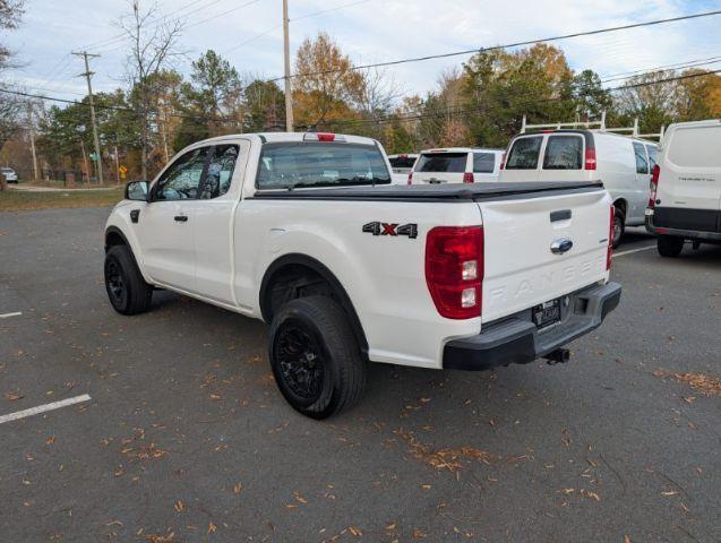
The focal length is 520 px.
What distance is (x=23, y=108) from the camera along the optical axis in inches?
1316

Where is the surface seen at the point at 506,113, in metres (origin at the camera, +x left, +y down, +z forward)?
(-10.56, -11.42, 37.62)

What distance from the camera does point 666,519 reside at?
7.87 feet

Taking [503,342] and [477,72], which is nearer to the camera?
[503,342]

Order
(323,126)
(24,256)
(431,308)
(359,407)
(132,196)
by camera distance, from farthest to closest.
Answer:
(323,126) > (24,256) > (132,196) > (359,407) > (431,308)

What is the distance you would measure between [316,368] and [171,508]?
1.11m

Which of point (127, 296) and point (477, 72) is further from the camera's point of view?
point (477, 72)

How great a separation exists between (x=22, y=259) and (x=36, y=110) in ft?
185

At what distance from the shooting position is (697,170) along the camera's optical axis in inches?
299

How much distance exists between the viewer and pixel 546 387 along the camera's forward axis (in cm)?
381

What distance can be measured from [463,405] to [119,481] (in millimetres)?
2144

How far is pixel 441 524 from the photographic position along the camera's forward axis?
2408 millimetres

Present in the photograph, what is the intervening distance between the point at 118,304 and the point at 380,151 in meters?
3.36

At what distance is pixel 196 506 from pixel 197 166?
9.72 ft

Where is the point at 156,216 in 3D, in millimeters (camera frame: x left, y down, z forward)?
(1937, -522, 4945)

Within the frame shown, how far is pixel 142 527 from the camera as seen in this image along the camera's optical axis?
2408 mm

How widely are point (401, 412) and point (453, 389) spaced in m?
0.52

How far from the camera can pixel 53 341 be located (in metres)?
4.98

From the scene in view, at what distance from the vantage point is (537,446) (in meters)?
3.04

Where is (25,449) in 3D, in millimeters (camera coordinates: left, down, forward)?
(1972, 1049, 3062)

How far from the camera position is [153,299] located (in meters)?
6.38

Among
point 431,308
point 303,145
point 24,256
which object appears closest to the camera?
point 431,308

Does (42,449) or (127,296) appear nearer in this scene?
(42,449)
